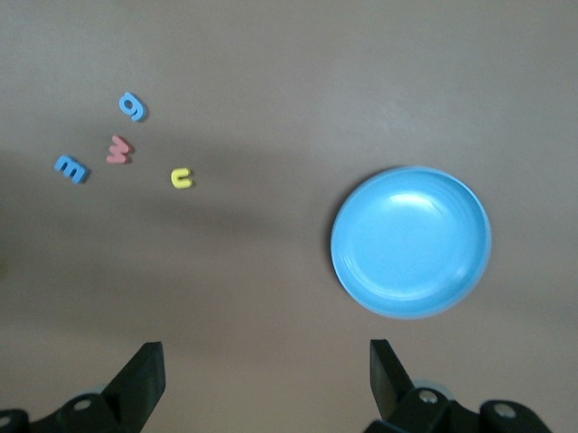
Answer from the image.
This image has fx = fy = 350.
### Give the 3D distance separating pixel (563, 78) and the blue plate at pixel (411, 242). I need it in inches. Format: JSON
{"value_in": 10.2}

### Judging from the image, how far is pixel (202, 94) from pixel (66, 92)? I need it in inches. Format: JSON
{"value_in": 6.9}

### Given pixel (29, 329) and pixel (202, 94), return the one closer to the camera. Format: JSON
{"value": "pixel (202, 94)"}

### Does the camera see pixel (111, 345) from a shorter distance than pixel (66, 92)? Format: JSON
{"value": false}

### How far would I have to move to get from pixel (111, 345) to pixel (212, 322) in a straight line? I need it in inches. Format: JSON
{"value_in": 6.3}

